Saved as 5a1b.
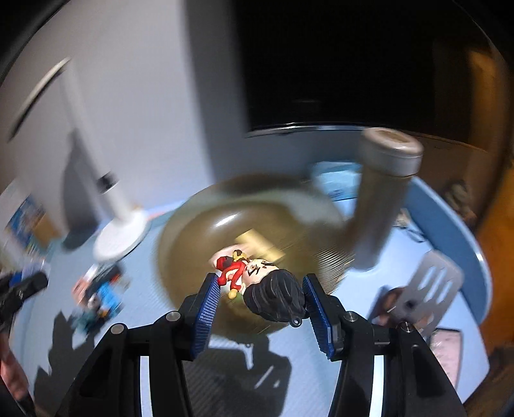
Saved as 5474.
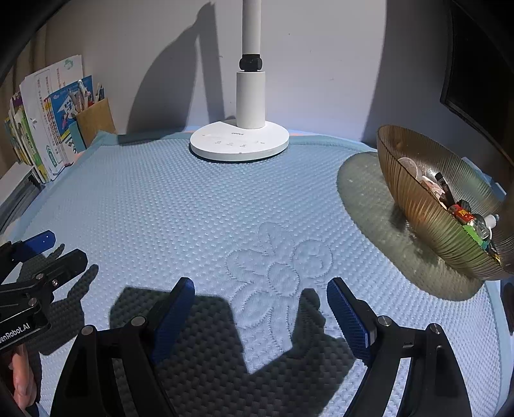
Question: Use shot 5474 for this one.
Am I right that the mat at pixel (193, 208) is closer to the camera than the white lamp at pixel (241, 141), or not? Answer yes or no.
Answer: Yes.

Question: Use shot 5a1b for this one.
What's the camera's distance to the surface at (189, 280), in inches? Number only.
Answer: 10.6

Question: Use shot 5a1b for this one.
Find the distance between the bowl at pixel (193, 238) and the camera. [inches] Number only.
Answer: 12.7

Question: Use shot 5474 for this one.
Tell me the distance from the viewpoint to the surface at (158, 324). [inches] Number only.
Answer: 2.7

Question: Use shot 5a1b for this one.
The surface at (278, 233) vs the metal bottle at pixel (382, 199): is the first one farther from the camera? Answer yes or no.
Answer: Yes.

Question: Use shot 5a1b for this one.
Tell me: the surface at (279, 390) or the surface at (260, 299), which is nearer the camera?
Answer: surface at (260, 299)

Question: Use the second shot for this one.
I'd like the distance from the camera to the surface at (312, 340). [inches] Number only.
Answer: 4.4

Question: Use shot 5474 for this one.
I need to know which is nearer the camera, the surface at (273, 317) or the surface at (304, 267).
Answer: surface at (273, 317)

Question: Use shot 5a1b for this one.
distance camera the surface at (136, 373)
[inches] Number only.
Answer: 2.0

